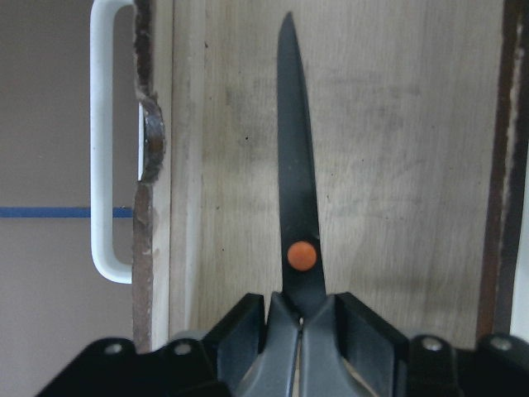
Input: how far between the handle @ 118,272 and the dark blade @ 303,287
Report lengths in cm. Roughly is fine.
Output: 14 cm
